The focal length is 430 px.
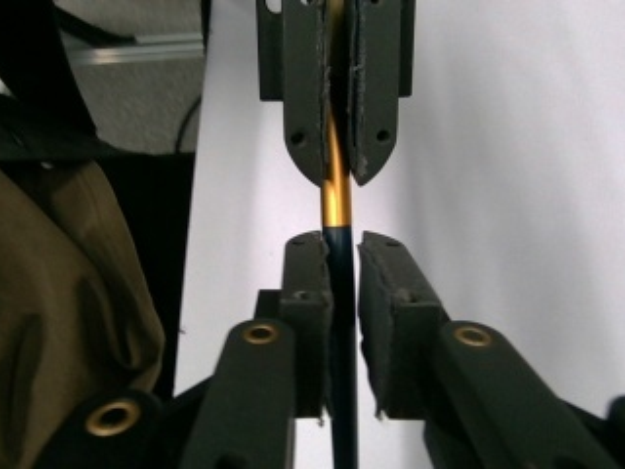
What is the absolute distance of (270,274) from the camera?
0.694 feet

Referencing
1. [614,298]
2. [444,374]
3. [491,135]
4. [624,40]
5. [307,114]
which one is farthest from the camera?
[624,40]

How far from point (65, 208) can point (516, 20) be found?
1.117ft

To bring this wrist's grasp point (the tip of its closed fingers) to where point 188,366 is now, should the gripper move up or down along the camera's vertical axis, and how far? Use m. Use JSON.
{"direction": "down", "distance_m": 0.053}

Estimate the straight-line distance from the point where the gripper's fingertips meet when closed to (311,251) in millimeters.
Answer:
22

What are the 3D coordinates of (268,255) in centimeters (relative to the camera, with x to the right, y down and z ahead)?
(-2.3, 1.0, 21.6)

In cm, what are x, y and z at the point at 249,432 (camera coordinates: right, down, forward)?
(-0.7, 2.3, 4.8)

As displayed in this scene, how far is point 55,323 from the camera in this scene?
267 millimetres

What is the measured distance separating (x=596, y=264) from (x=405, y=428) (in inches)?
4.74

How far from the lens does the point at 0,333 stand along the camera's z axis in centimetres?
24.8

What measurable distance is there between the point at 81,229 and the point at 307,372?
11.43 inches

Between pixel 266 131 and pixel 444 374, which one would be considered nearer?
pixel 444 374

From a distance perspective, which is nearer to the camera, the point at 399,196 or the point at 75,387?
the point at 399,196

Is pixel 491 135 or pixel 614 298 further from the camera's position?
pixel 491 135

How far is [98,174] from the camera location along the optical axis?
32.3cm

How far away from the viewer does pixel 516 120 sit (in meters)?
0.242

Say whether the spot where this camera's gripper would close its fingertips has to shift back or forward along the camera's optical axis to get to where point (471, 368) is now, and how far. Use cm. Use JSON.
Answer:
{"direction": "back", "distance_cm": 5.4}

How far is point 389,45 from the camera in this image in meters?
0.079

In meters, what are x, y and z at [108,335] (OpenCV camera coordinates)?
(-0.140, 0.069, 0.285)

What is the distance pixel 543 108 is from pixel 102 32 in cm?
124.3

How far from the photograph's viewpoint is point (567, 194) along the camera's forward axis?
0.727 ft

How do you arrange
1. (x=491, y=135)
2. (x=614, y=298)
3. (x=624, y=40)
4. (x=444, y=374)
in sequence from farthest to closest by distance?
(x=624, y=40) > (x=491, y=135) > (x=614, y=298) > (x=444, y=374)

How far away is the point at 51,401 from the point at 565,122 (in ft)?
1.134

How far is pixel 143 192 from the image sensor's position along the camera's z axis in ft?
1.107

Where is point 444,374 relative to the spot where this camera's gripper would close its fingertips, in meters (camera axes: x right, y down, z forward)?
(0.014, 0.012, -0.050)

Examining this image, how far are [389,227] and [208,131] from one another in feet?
0.396

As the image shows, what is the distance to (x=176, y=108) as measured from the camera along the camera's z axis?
1057 millimetres
